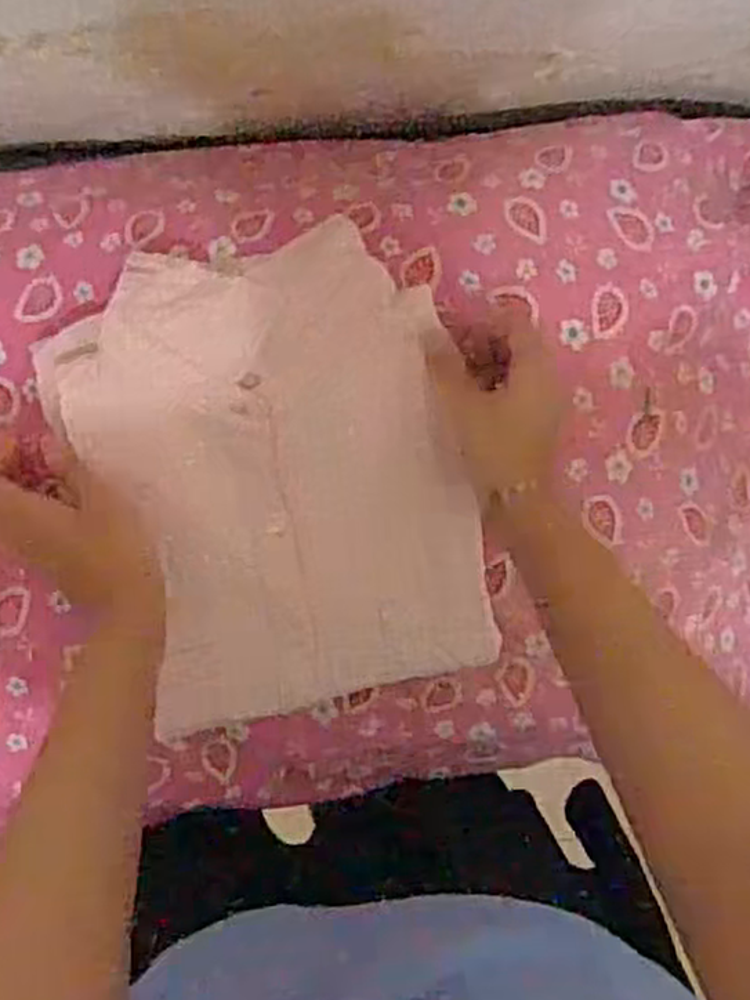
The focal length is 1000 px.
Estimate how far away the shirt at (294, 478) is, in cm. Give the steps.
Edges: (153, 253), (265, 718)
Physical size ≈ 27.3 cm
Apparent size = √((265 − 153)² + (718 − 253)²) = 478 px
Distance = focal length × physical size / apparent size = 1000 × 27.3 / 478 = 57.1 cm
